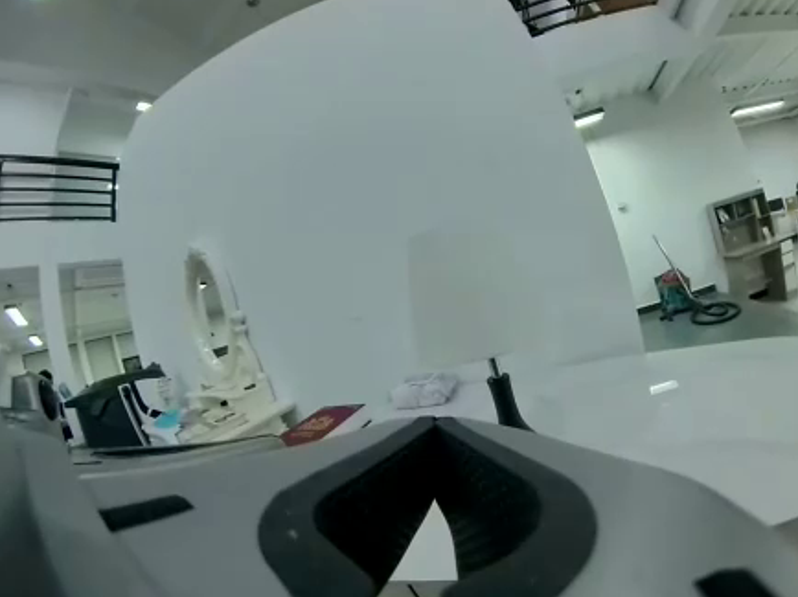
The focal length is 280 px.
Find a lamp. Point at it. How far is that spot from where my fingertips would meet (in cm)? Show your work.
Where the fingertips would meet: pixel (416, 417), depth ≈ 10.7 cm
Lamp: pixel (473, 300), depth ≈ 31.8 cm
Forward = object depth - fingertip depth = 31.8 - 10.7 = 21.1 cm
Right of the fingertips ≈ 5.2 cm
Down from the fingertips ≈ -3.7 cm
Distance = sqrt(forward^2 + right^2 + down^2) = sqrt(21.1^2 + 5.2^2 + (-3.7)^2) = 22.0 cm
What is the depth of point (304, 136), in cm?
88.4
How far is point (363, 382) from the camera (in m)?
0.89
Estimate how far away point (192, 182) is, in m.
1.22
